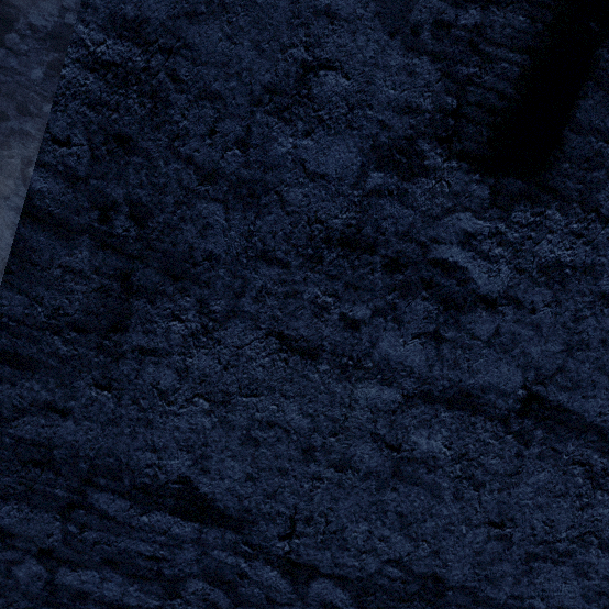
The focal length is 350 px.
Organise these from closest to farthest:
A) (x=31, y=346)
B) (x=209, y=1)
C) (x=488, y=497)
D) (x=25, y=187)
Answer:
(x=209, y=1) → (x=31, y=346) → (x=488, y=497) → (x=25, y=187)

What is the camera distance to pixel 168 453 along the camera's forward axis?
4.94ft

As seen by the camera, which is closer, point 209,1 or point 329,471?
point 209,1

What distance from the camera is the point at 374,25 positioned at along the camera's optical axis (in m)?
1.26

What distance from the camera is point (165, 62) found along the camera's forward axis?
126 centimetres

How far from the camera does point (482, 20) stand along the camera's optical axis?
1.28m

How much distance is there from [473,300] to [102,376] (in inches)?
61.0

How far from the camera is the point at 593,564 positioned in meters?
1.65

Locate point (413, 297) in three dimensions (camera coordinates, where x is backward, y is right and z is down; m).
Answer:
(-1.43, 0.44, -0.03)

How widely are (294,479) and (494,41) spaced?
1897mm

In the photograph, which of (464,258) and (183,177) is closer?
(183,177)

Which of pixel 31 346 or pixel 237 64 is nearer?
pixel 237 64

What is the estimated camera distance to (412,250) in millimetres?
1403

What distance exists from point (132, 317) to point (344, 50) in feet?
4.32

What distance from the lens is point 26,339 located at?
1.41 m

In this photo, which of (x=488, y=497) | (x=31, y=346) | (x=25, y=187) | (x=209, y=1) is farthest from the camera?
(x=25, y=187)

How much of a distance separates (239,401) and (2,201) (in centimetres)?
405

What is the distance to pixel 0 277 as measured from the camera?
381cm

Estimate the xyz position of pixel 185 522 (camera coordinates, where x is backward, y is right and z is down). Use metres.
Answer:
(-1.56, -0.53, 0.95)

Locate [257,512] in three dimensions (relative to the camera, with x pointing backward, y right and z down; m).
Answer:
(-1.56, -0.21, 0.90)

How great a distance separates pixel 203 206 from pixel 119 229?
0.35 meters

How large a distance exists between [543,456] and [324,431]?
3.06 feet

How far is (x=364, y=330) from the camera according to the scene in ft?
4.75
